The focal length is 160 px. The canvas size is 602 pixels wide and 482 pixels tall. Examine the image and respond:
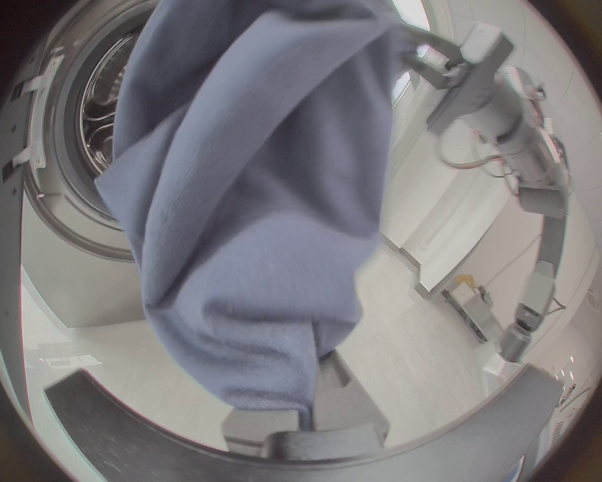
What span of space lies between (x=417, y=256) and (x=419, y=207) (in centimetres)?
70.9

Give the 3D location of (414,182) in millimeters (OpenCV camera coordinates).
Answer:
(1494, -761, 1790)

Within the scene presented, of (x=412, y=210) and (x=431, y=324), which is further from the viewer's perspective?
(x=412, y=210)

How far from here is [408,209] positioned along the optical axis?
189.3cm

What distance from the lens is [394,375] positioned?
52.7 centimetres

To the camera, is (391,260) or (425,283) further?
(391,260)

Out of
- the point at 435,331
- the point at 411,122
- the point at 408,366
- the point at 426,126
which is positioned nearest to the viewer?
the point at 408,366

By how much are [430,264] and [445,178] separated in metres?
1.096

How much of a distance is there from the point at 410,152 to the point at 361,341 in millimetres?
2321

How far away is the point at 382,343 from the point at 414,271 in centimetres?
163.5

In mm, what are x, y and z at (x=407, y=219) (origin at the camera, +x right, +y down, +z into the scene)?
(1417, -277, 1917)

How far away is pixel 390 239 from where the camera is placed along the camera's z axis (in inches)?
82.47

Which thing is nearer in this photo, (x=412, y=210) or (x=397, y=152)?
(x=397, y=152)

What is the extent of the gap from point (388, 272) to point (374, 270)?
0.789ft

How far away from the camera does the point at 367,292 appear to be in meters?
0.969

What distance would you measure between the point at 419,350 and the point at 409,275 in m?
1.086

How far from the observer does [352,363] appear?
511 millimetres

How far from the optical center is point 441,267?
1256 mm

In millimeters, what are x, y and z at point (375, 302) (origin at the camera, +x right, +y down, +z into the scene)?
(466, 387, 919)

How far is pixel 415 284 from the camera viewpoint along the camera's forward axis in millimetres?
1476

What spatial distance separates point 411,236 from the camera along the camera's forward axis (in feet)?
6.711

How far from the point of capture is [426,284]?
1.339 meters

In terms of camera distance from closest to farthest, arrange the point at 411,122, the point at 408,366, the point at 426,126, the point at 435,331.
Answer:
the point at 408,366 < the point at 435,331 < the point at 411,122 < the point at 426,126
